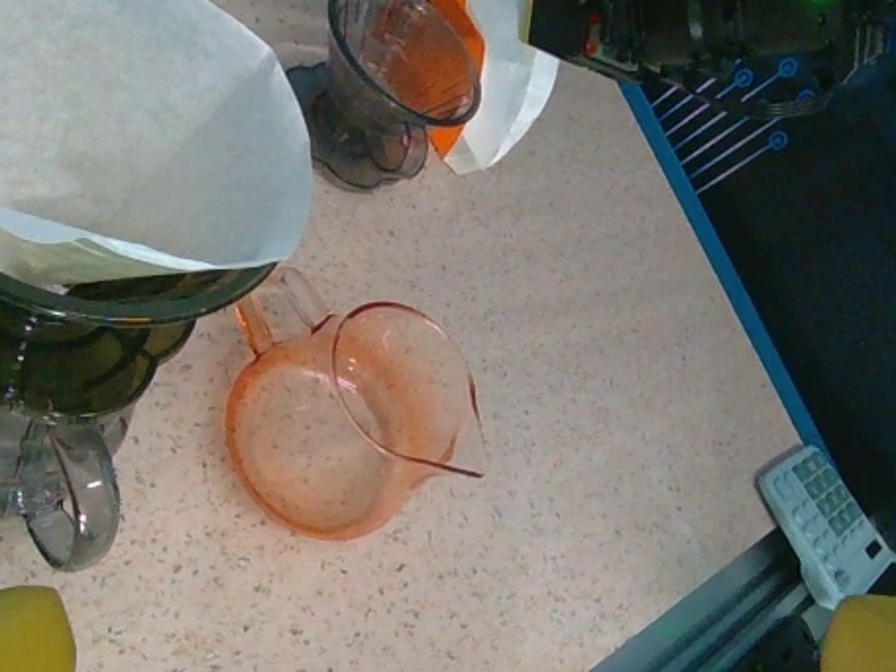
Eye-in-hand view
To crop the orange measuring cup at pixel <346, 423> out of this picture while leaving the white coffee filter at pixel <63, 89> in, which edge, right or left, should the crop come from?
=> Right
If the white coffee filter at pixel <63, 89> were moved slightly leftward in the frame, would it get farther from the orange measuring cup at pixel <346, 423> in the image?
=> Yes
Turn the image a quarter turn anticlockwise: which of the orange measuring cup at pixel <346, 423> or the white coffee filter at pixel <63, 89> is then nearer the right-hand edge?
=> The orange measuring cup
After a quarter turn clockwise of the image, which of the white coffee filter at pixel <63, 89> or the orange measuring cup at pixel <346, 423> lies closer to the right edge?
=> The white coffee filter
